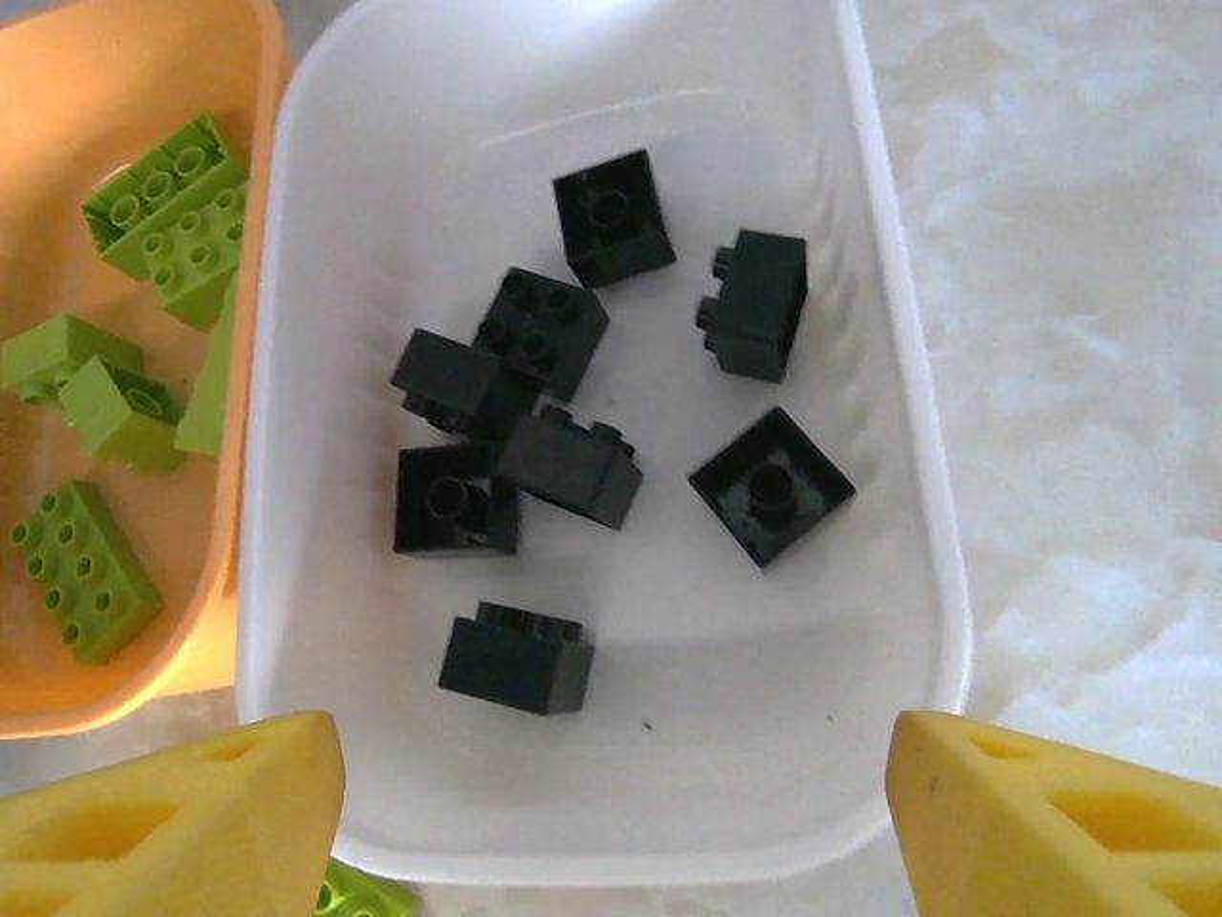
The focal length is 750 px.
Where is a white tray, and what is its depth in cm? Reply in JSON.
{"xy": [722, 753], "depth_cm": 20.5}
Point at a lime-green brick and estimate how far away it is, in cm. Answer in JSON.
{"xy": [100, 593], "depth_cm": 25.4}
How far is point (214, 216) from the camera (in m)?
0.28
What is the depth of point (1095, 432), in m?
0.20
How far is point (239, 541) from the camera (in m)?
0.19
